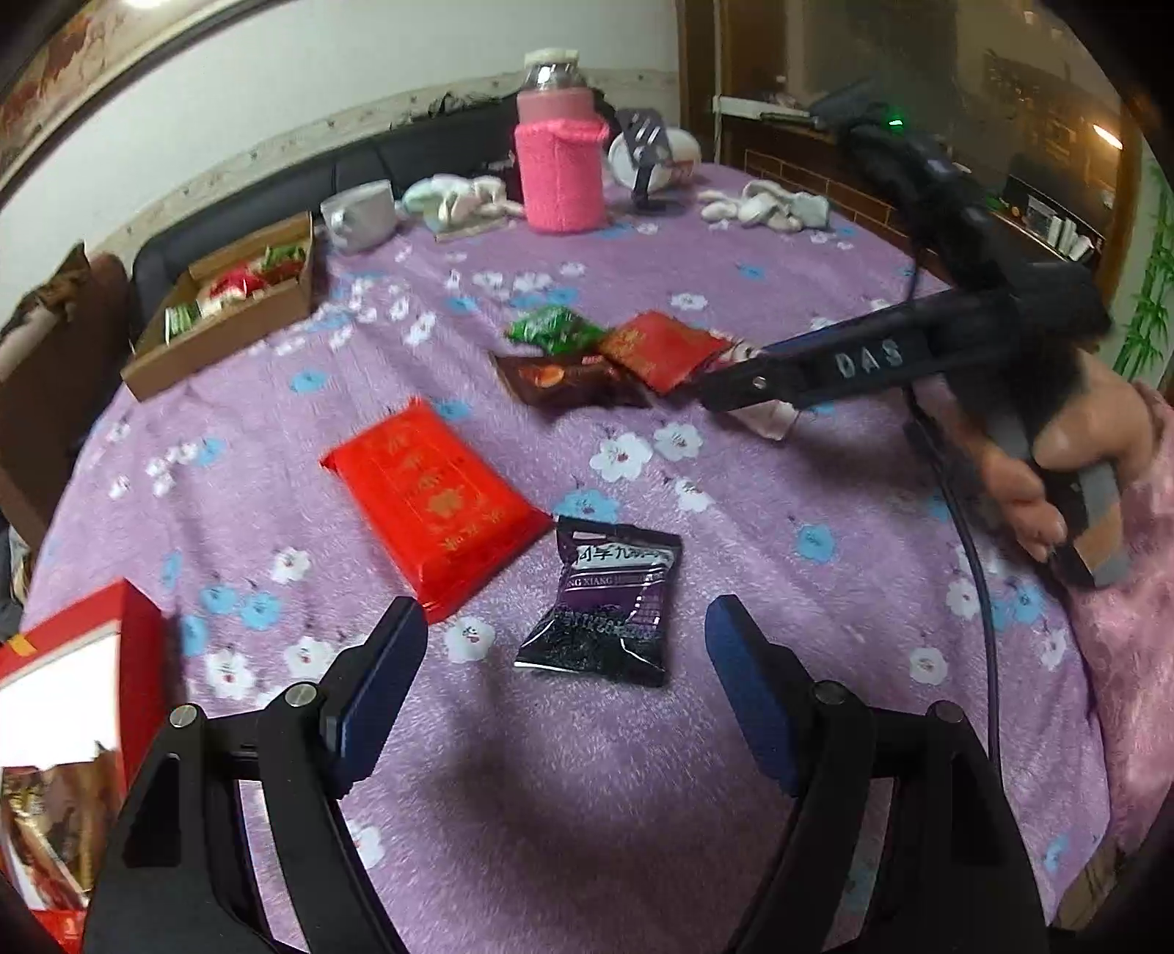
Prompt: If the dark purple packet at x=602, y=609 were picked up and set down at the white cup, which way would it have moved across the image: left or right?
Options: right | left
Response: left

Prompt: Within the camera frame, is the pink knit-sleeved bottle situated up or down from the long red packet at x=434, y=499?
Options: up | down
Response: up

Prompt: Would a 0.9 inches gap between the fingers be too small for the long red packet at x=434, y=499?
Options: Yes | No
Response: Yes

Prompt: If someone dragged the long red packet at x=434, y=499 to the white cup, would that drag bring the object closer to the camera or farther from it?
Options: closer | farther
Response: farther

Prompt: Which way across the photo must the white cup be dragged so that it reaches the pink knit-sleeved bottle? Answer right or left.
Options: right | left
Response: right

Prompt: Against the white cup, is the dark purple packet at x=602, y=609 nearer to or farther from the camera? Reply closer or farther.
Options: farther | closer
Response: closer

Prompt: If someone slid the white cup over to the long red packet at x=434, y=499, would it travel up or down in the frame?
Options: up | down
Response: down

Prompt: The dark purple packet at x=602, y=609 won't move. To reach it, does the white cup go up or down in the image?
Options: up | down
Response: down

